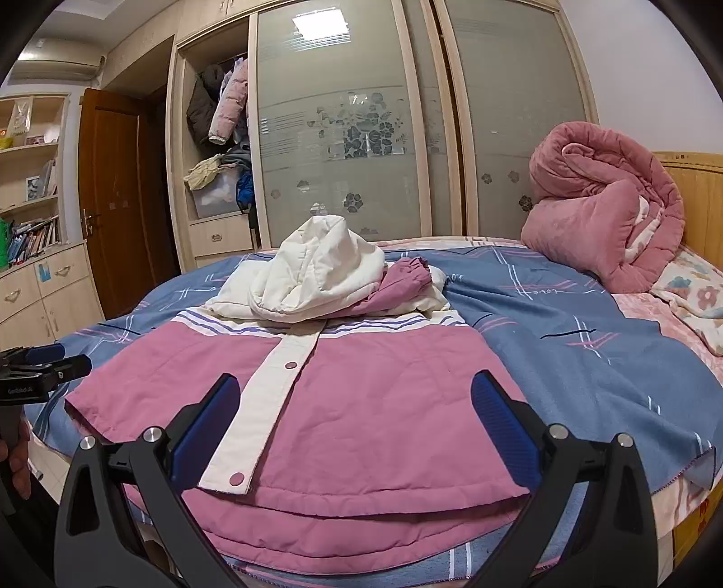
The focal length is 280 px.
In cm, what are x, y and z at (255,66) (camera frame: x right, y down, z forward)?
(-52.2, -116.9, 98.4)

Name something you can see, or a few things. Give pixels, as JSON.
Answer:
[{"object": "bookshelf", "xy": [32, 217]}, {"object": "rolled pink quilt", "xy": [601, 208]}]

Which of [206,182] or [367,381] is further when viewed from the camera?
[206,182]

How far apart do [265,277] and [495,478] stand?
48.6cm

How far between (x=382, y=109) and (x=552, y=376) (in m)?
1.222

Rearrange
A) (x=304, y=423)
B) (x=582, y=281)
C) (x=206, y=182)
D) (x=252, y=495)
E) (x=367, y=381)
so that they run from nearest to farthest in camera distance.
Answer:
(x=252, y=495) < (x=304, y=423) < (x=367, y=381) < (x=582, y=281) < (x=206, y=182)

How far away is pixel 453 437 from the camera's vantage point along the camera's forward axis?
0.193 m

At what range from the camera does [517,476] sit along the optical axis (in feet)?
0.210

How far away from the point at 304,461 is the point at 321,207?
3.878ft

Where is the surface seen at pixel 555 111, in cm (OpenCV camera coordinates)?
(98.7, -91.5, 88.7)

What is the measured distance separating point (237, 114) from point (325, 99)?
1.702 ft

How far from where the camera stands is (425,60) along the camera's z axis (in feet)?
3.068

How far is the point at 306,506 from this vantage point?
166 mm

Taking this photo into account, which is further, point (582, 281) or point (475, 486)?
point (582, 281)

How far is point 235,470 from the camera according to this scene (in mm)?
186

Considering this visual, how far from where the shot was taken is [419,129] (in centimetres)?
105.0

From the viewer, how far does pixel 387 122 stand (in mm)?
1062

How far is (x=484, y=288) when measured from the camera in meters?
0.535
